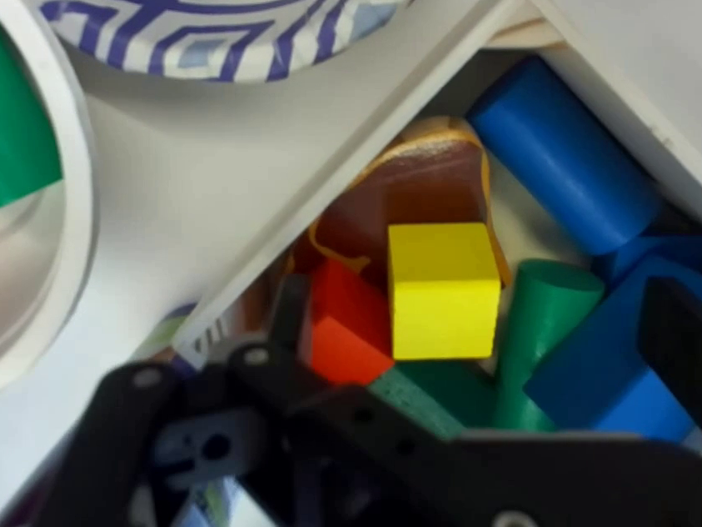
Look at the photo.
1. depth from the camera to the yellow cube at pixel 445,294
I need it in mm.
170mm.
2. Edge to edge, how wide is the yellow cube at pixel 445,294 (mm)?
31mm.
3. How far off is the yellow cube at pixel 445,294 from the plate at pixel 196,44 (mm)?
99mm.
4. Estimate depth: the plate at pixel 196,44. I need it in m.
0.172m.
